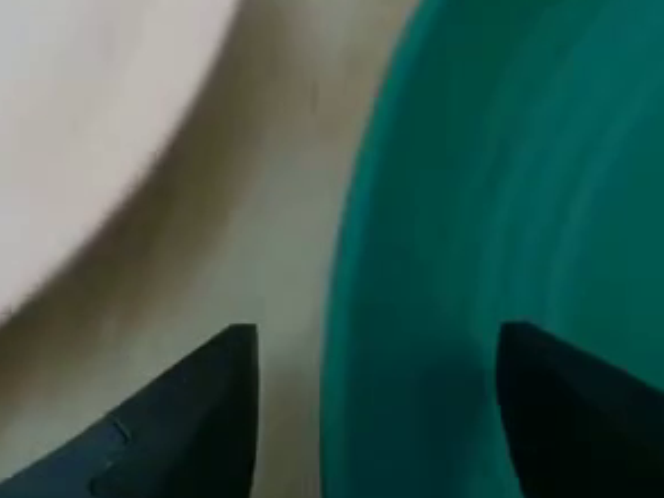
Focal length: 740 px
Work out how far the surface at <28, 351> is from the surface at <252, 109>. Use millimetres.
61 mm.
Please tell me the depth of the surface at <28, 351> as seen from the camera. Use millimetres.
130 mm.
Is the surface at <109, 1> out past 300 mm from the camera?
Nope.
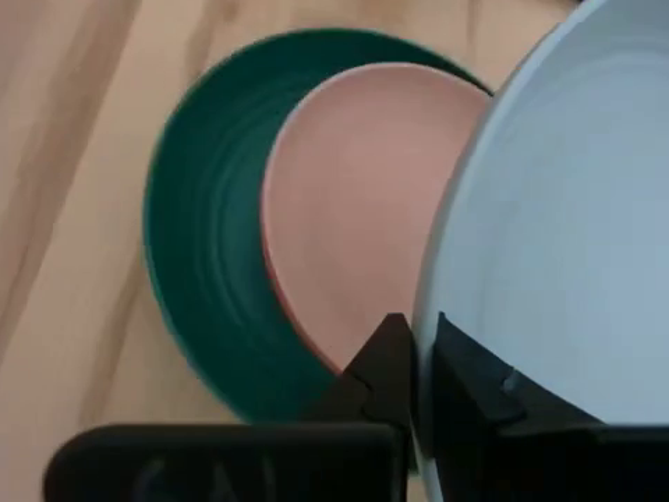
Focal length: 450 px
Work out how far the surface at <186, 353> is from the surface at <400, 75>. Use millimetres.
170 mm.
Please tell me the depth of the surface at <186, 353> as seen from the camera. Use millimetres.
188 mm.
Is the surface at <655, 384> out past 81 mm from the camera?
Yep.
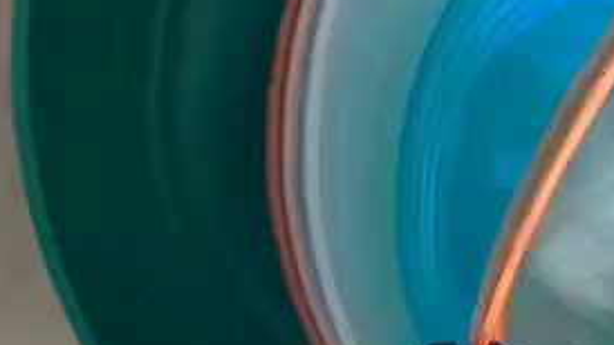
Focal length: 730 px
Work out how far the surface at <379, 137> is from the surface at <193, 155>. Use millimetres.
41 mm.
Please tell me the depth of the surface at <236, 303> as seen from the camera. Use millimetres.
170 mm.
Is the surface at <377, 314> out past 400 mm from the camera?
Nope.
